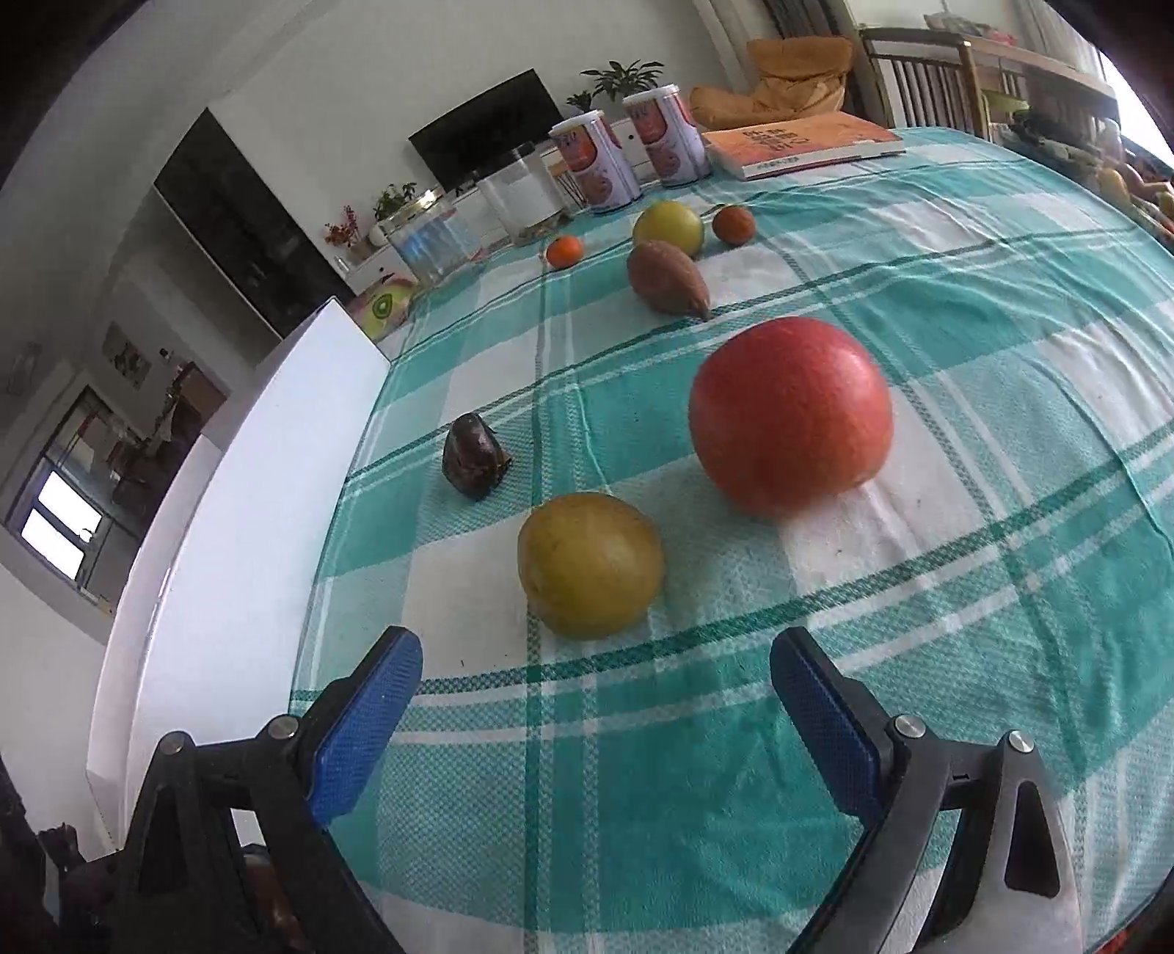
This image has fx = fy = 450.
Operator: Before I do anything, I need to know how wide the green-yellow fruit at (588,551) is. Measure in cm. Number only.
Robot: 4.6
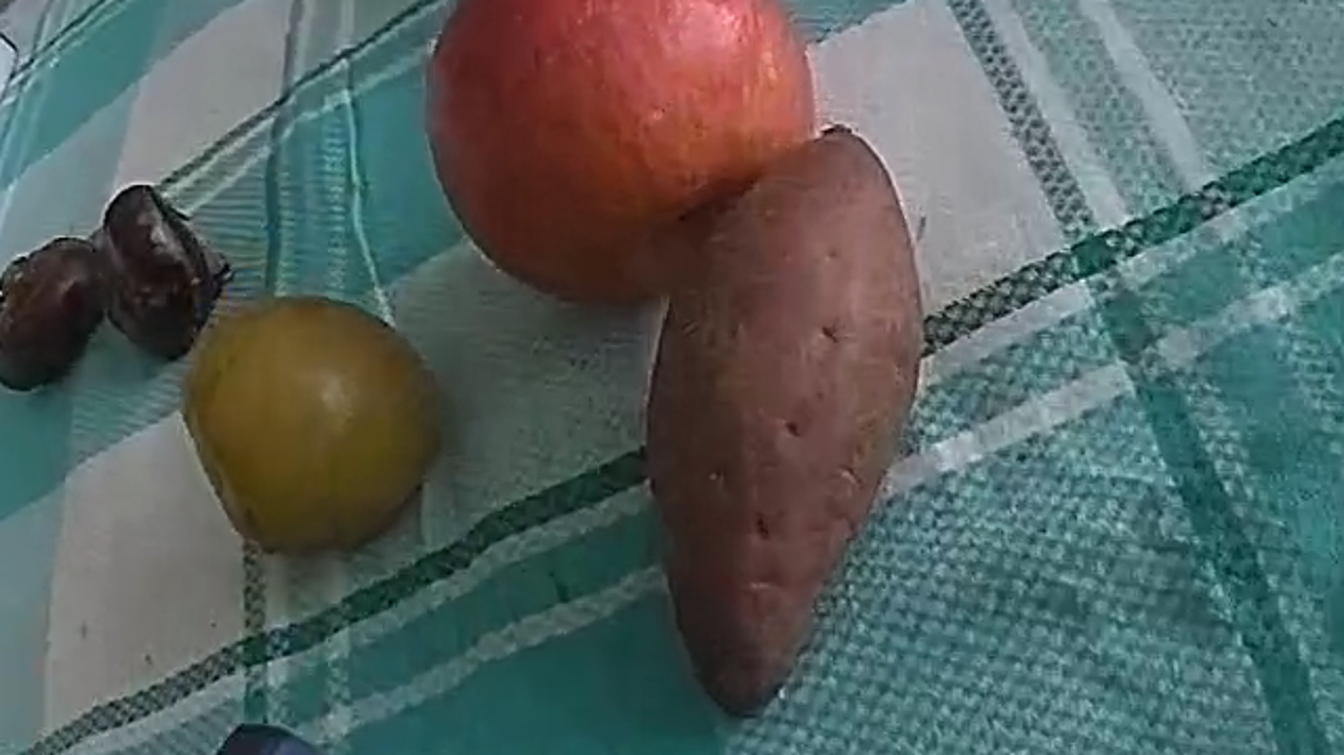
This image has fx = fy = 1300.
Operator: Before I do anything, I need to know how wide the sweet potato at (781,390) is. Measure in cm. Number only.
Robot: 3.8
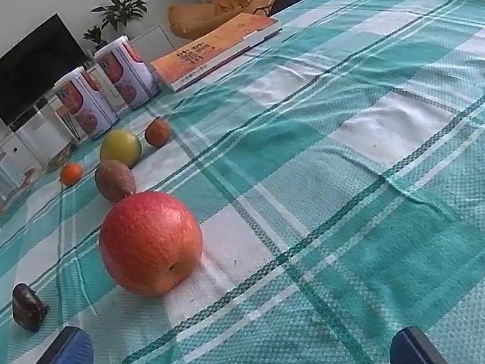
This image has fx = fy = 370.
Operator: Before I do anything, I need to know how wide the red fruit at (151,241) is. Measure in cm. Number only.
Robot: 6.5
